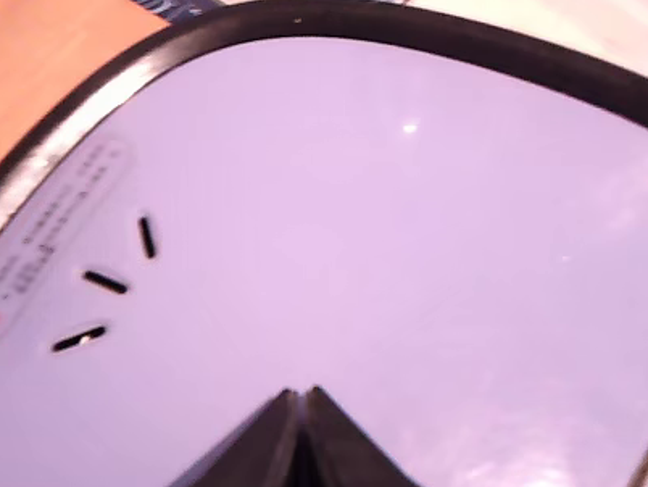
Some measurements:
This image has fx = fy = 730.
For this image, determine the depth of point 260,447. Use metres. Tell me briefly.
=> The camera is separated from point 260,447 by 0.11 metres.
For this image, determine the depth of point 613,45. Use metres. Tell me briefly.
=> The camera is separated from point 613,45 by 0.87 metres.
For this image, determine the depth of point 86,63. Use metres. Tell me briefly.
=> The camera is separated from point 86,63 by 0.41 metres.
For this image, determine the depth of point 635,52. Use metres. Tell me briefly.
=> The camera is separated from point 635,52 by 0.88 metres.
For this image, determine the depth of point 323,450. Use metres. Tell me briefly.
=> The camera is separated from point 323,450 by 0.11 metres.
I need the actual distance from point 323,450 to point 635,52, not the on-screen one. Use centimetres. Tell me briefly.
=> From point 323,450 to point 635,52 it is 89 centimetres.
